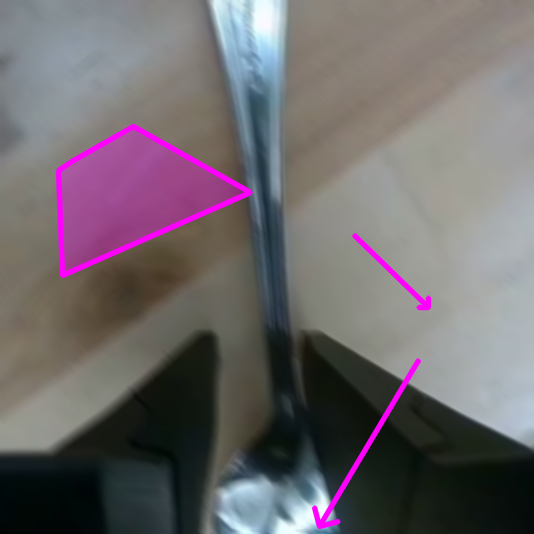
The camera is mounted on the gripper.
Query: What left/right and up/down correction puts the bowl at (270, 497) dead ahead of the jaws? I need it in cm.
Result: right: 0.2 centimeters, down: 3.5 centimeters
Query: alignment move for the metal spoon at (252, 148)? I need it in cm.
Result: left: 0.3 centimeters, up: 4.5 centimeters
